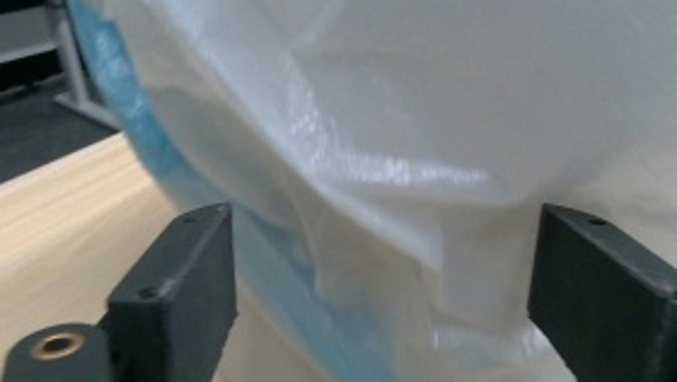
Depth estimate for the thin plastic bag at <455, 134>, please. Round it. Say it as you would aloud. four inches
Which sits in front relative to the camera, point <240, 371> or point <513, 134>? point <513, 134>
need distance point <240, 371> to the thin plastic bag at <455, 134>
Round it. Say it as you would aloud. seven inches
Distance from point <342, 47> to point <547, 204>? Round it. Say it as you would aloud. two inches
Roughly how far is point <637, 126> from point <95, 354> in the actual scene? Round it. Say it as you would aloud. four inches
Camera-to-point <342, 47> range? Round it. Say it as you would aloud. four inches
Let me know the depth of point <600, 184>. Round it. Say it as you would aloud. four inches
